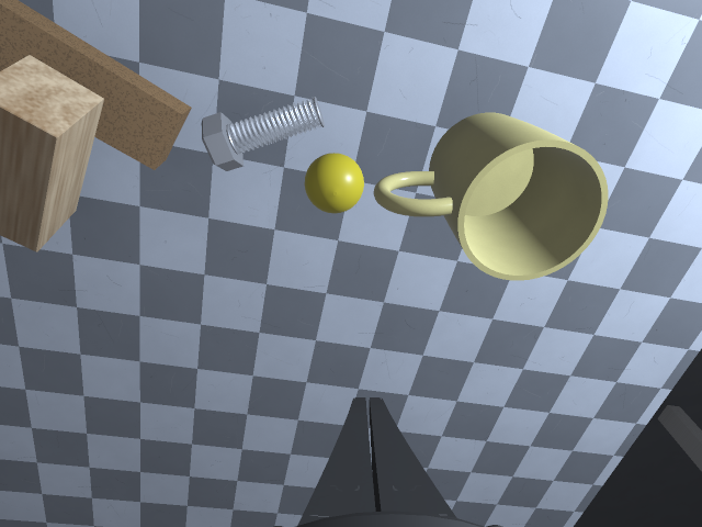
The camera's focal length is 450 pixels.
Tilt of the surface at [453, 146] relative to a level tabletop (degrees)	88 deg
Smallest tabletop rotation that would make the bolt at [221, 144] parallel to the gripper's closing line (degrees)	18 deg
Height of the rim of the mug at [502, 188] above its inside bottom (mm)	84 mm
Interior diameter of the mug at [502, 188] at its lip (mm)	74 mm
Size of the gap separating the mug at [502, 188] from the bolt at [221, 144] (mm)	49 mm
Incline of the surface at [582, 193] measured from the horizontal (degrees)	90 deg
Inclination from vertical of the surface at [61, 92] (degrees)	19 deg
